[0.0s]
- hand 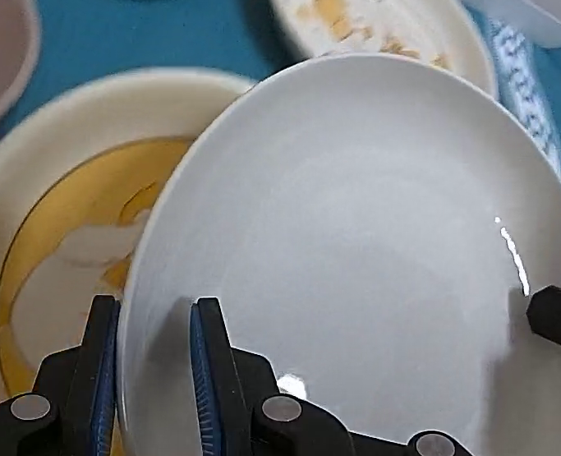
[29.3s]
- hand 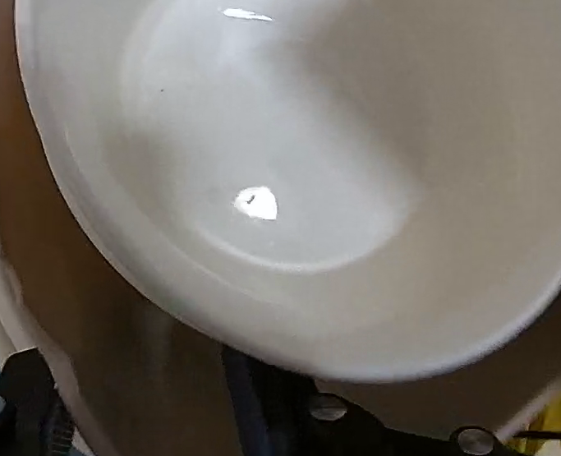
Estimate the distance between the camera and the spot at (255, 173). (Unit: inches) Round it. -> About 5 inches.
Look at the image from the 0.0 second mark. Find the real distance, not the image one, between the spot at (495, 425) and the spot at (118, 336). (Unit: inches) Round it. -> About 6 inches.
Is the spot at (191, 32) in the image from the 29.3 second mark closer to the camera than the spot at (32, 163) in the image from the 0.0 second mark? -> Yes.
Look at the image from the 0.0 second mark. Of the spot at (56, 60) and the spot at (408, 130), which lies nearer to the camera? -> The spot at (408, 130).
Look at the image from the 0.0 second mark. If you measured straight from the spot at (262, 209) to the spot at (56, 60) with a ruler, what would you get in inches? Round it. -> About 6 inches.
